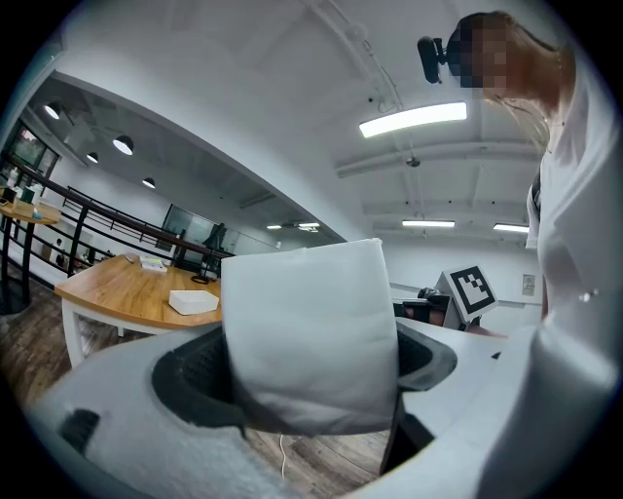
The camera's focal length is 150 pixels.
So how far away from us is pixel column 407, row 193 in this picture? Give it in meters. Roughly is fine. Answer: About 3.10 meters from the camera.
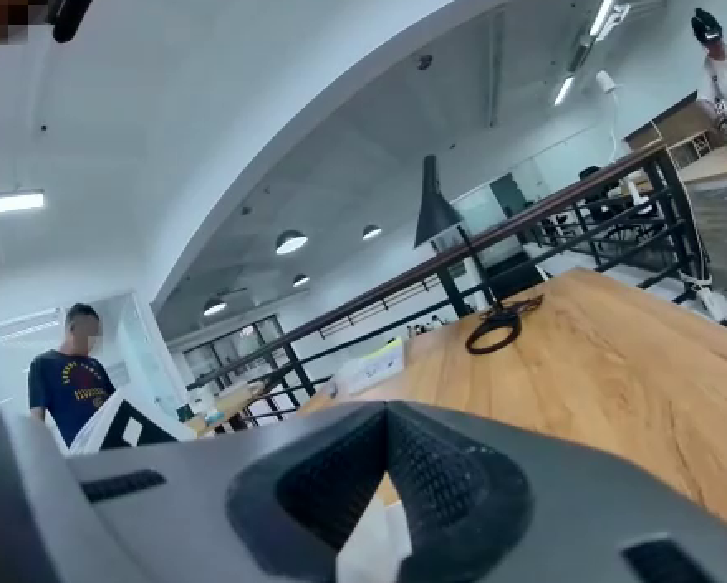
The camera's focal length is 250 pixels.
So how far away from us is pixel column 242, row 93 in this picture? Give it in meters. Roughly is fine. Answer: About 1.48 meters from the camera.
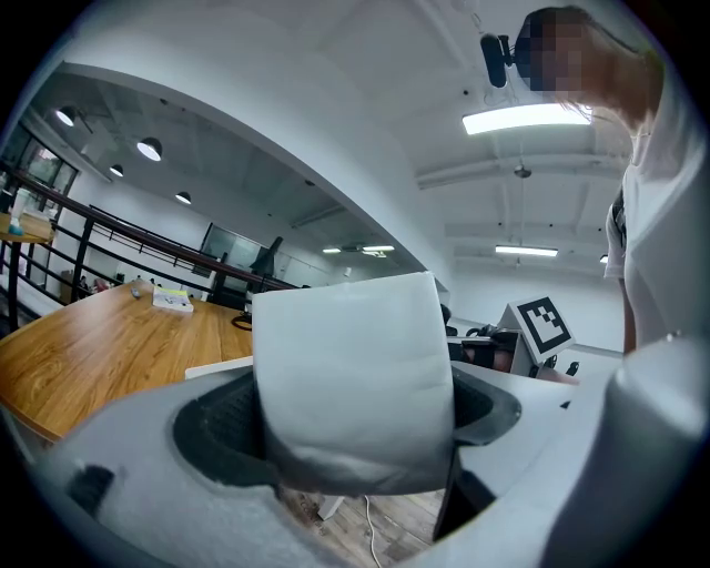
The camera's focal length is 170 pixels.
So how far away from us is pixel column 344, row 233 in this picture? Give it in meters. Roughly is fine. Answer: About 6.03 meters from the camera.
